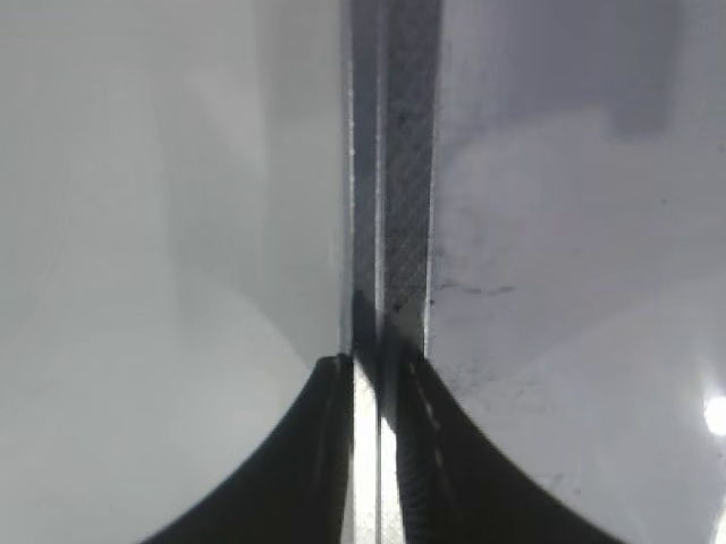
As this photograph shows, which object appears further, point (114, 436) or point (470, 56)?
point (114, 436)

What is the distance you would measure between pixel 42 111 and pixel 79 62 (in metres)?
0.011

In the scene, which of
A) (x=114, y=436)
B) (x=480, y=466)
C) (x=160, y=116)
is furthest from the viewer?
(x=114, y=436)

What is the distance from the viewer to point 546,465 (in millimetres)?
130

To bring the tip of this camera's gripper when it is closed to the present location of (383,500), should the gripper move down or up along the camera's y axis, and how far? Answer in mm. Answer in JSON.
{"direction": "down", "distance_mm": 25}

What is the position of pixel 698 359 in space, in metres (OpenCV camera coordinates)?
(0.073, 0.023, 0.123)

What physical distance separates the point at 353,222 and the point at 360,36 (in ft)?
0.108

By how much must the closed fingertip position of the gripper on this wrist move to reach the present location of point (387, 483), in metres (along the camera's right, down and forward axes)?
(0.003, 0.020, 0.007)

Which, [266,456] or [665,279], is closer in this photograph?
[266,456]

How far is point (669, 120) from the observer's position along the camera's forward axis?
104mm

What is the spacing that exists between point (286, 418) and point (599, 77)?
0.080 metres

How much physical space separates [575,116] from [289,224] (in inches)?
2.22

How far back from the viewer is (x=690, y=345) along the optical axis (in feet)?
0.397

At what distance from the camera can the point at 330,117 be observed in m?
0.100

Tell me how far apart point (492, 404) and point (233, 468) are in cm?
6.0

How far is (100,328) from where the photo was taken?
0.112 metres

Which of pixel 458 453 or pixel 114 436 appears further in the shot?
pixel 114 436

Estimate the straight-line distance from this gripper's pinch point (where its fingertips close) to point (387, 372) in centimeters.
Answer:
0.8

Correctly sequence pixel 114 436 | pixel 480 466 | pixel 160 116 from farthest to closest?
pixel 114 436
pixel 160 116
pixel 480 466

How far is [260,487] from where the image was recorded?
0.073 metres

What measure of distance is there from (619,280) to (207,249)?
0.083 meters

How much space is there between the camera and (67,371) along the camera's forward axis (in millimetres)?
116

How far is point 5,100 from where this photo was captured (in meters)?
0.097

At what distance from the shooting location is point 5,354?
11.4 centimetres

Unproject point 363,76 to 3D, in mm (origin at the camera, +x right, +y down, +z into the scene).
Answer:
(0, -31, 98)

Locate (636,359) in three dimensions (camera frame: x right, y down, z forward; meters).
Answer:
(0.059, 0.023, 0.121)

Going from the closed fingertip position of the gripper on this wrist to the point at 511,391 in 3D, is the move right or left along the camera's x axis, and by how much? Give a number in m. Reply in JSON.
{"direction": "right", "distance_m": 0.030}
